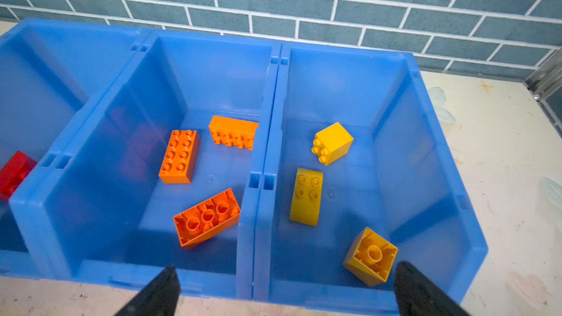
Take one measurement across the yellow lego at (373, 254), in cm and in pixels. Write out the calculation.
Actual size: about 4.3 cm
Edge pixels: (358, 277), (384, 239)
Size in the image = sqrt((384 - 358)^2 + (277 - 239)^2) = 46 px
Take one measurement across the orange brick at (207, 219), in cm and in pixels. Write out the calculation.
Actual size: about 3.6 cm
Edge pixels: (199, 203), (215, 235)
Size in the image = sqrt((215 - 199)^2 + (235 - 203)^2) = 36 px
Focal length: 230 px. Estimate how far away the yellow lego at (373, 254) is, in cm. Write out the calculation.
Depth = focal length * actual size / size in the image = 230 * 4.3 / 46 = 21.5 cm
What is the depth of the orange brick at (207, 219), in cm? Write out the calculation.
Depth = focal length * actual size / size in the image = 230 * 3.6 / 36 = 23.0 cm
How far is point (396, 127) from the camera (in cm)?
25.9
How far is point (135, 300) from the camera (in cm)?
7.3
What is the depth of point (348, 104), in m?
0.316
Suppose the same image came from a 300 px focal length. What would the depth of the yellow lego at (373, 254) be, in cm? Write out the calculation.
Depth = focal length * actual size / size in the image = 300 * 4.3 / 46 = 28.0 cm
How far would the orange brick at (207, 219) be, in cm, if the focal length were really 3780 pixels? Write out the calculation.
Depth = focal length * actual size / size in the image = 3780 * 3.6 / 36 = 378.0 cm
